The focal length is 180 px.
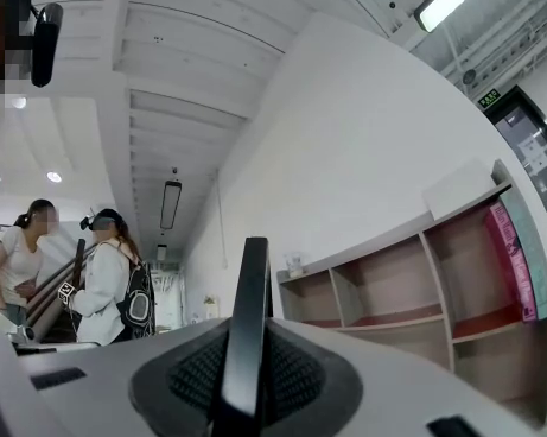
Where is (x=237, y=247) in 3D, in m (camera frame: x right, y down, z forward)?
(-0.319, 0.263, 1.572)

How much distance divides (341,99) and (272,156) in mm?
594

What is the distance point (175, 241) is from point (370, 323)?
14.519ft

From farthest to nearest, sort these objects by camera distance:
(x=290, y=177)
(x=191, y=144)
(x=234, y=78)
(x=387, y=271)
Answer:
1. (x=191, y=144)
2. (x=234, y=78)
3. (x=290, y=177)
4. (x=387, y=271)

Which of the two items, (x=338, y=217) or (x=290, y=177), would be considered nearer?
(x=338, y=217)

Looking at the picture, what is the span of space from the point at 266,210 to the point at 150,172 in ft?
6.01

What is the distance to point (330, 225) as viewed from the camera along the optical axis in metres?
0.79

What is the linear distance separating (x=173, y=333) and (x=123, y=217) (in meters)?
3.33

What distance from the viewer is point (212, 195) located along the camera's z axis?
8.008 ft

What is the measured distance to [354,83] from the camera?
2.336 ft

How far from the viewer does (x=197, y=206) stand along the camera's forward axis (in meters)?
2.92

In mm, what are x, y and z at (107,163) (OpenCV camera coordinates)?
(-1763, -647, 1417)

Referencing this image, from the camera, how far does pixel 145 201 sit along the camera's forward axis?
8.034ft

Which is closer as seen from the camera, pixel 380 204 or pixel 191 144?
pixel 380 204

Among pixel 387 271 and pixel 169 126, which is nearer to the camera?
pixel 387 271

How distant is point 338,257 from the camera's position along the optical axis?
719 millimetres

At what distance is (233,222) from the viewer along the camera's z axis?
1.72 metres

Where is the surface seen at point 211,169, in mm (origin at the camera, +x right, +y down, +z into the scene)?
(-810, -672, 2267)

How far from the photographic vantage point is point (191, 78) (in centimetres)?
122.5

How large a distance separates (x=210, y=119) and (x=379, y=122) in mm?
1591

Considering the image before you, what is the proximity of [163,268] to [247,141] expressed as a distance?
5.14 meters

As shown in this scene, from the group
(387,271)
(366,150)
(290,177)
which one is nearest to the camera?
(387,271)

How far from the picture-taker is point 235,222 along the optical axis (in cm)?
166.9
